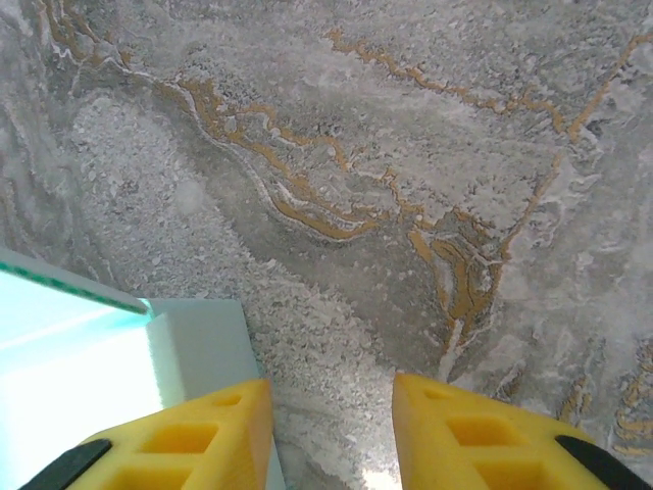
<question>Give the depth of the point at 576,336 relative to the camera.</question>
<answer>9.8cm</answer>
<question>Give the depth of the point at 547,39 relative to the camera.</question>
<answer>10.0cm</answer>
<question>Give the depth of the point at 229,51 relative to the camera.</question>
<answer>13.3cm</answer>
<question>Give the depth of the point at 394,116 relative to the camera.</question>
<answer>11.4cm</answer>
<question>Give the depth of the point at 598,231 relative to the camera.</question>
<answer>9.7cm</answer>
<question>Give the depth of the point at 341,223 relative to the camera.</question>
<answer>12.0cm</answer>
